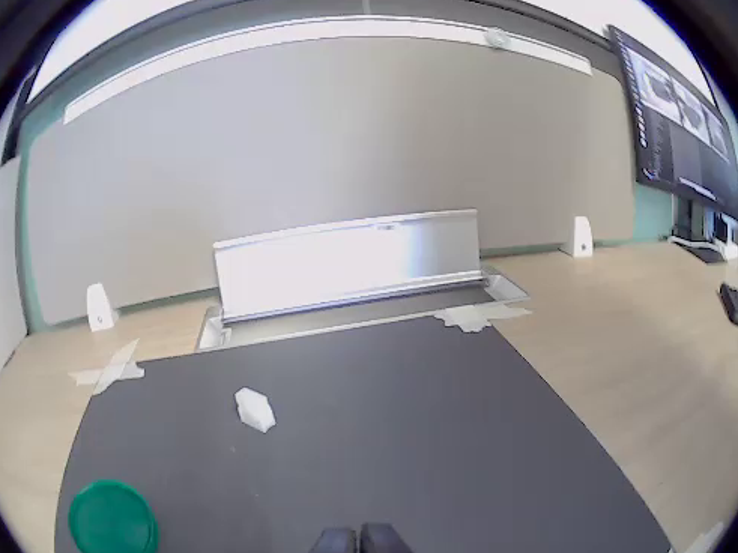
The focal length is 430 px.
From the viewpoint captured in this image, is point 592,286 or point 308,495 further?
point 592,286

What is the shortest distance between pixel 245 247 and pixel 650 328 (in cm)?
46.5

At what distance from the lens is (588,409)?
0.832 ft

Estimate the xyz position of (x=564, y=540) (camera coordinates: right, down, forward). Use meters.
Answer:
(0.103, 0.133, 0.152)

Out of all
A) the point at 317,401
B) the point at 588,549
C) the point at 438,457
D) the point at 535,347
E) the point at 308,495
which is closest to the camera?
the point at 588,549

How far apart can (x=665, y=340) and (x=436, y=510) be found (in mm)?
308

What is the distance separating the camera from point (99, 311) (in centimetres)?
44.4

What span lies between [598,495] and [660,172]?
25.54 inches

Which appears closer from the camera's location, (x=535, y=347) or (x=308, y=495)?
(x=308, y=495)

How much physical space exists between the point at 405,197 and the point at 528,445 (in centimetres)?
34.5

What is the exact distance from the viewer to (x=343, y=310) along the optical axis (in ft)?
1.562

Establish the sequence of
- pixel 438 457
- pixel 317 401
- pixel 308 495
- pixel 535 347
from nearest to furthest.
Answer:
pixel 308 495
pixel 438 457
pixel 317 401
pixel 535 347

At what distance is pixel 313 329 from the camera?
1.428 ft

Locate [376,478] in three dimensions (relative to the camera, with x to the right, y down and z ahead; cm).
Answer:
(0.4, 11.5, 22.3)

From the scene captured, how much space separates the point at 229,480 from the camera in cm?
22.1

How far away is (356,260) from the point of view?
500 mm

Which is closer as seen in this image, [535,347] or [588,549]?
[588,549]

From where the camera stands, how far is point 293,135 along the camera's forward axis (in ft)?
1.495

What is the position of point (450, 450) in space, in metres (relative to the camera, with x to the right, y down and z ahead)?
(0.050, 0.105, 0.239)

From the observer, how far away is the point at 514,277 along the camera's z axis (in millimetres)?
502

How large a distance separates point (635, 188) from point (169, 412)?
74.3cm

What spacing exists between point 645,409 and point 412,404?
0.189m

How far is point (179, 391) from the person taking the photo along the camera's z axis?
0.314 meters
